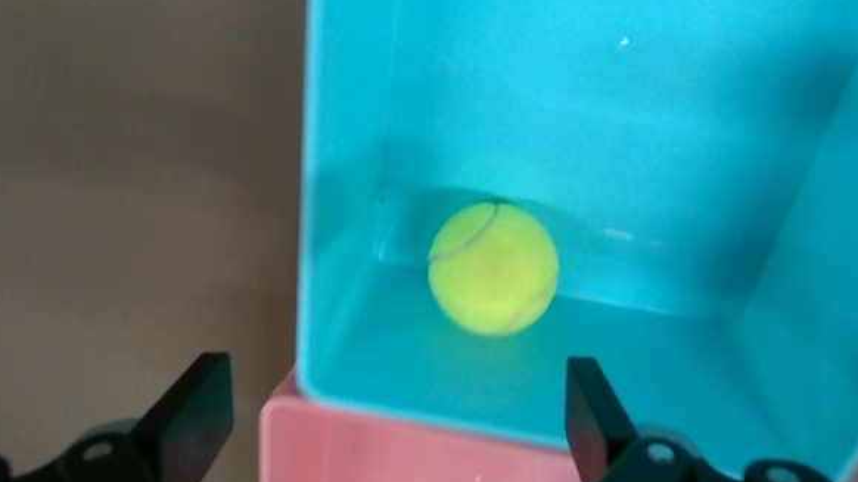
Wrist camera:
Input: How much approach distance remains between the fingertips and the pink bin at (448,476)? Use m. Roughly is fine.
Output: 0.23
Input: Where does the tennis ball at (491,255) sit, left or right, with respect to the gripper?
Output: right
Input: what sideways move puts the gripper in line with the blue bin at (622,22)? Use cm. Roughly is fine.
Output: right: 10
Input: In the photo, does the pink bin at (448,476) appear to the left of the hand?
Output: Nope
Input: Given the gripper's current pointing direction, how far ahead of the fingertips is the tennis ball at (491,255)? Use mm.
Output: 108
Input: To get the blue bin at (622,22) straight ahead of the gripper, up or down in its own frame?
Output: up
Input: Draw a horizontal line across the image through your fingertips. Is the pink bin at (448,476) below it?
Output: Yep
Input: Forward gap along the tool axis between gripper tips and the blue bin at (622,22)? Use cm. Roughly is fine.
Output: 12
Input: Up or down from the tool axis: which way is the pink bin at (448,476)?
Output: down
